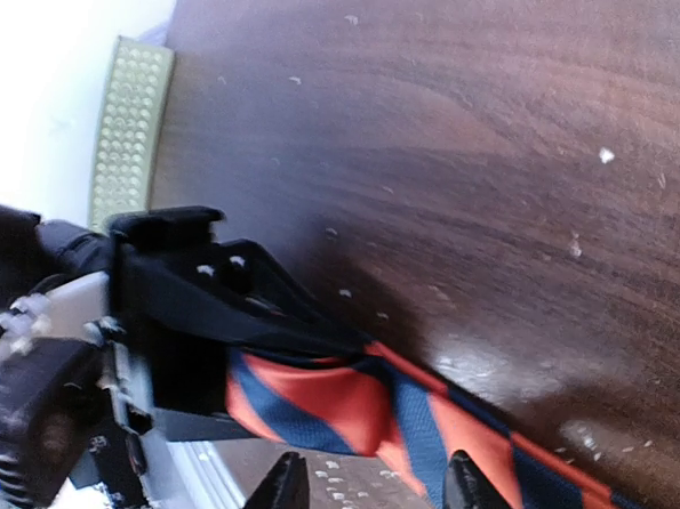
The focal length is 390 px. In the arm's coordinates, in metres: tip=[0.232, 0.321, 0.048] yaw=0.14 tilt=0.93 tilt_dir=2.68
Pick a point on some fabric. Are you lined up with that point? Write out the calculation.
Fabric: pixel (374, 404)
Where the gripper would land if it went straight down: (445, 438)
Gap right in the image ≈ -0.023 m
Gap up in the image ≈ 0.009 m
Image right, in the arm's axes = (cos(yaw), sin(yaw)) = (cos(0.14), sin(0.14)) = (0.990, 0.140)
Image up, in the arm's axes = (-sin(yaw), cos(yaw)) = (-0.140, 0.990)
Move = gap right · image right + gap up · image up = -0.023 · (0.990, 0.140) + 0.009 · (-0.140, 0.990) = (-0.024, 0.006) m
New position = tip + move = (0.232, 0.321) + (-0.024, 0.006) = (0.208, 0.327) m
Length of the move = √((-0.024)² + 0.006²) = 0.025 m
Lined up (within 0.02 m)? 0.025 ≥ 0.02, so no
